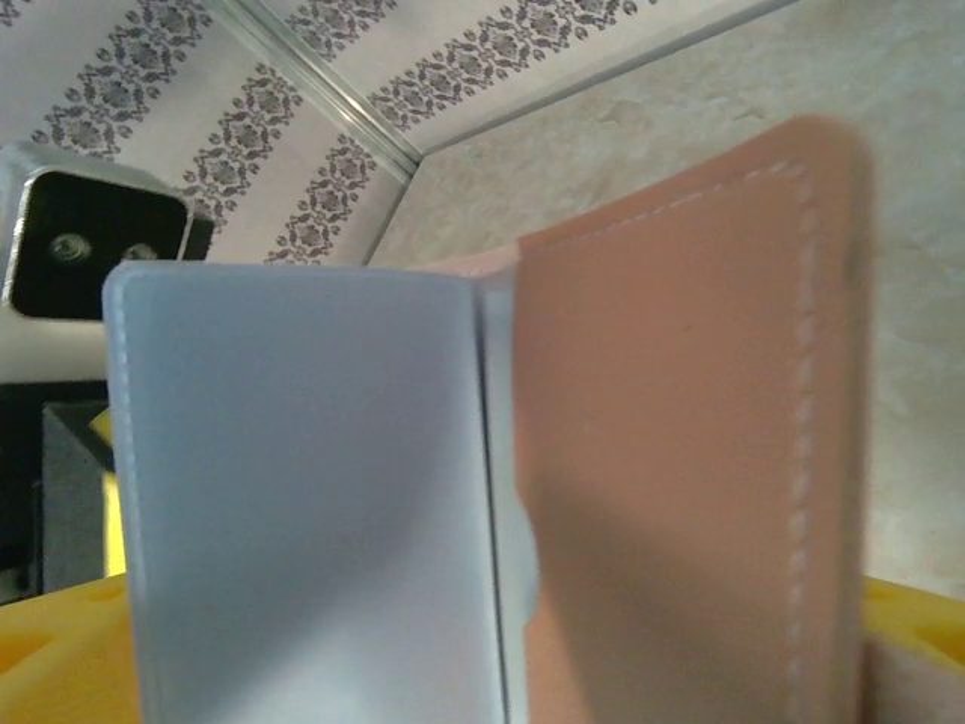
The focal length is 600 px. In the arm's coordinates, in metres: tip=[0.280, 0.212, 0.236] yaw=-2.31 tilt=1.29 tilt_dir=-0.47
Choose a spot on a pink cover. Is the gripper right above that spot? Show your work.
Pink cover: at (677, 451)
Where the gripper would land: (486, 592)
Error right in the image ≈ 0.041 m
Error up in the image ≈ 0.000 m
Image right, in the arm's axes = (cos(yaw), sin(yaw)) = (cos(-2.31), sin(-2.31)) = (-0.674, -0.739)
Image up, in the arm's axes = (-sin(yaw), cos(yaw)) = (0.739, -0.674)
Move = error right × image right + error up × image up = 0.041 × (-0.674, -0.739) + 0.000 × (0.739, -0.674) = (-0.028, -0.030) m
New position = tip + move = (0.280, 0.212) + (-0.028, -0.030) = (0.252, 0.182) m
Distance to move = √((-0.028)² + (-0.030)²) = 0.041 m
Lined up (within 0.02 m)? 0.041 ≥ 0.02, so no
